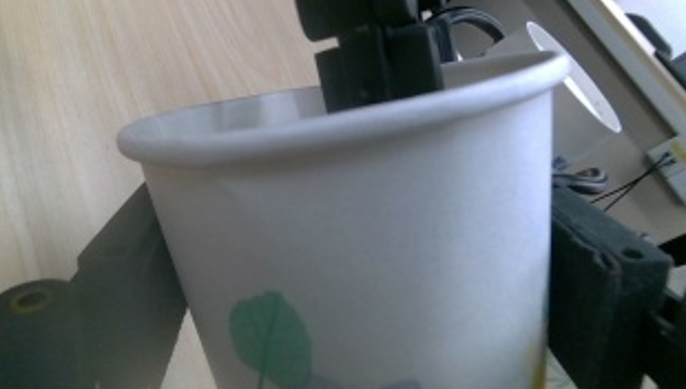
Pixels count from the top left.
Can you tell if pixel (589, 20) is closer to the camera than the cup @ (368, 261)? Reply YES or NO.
NO

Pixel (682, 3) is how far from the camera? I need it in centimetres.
I'd say 304.4 cm.

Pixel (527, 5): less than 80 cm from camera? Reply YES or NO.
NO

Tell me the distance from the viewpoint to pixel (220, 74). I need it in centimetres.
The depth is 28.3 cm.

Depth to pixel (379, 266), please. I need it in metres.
Its depth is about 0.056 m.

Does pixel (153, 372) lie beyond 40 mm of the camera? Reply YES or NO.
YES

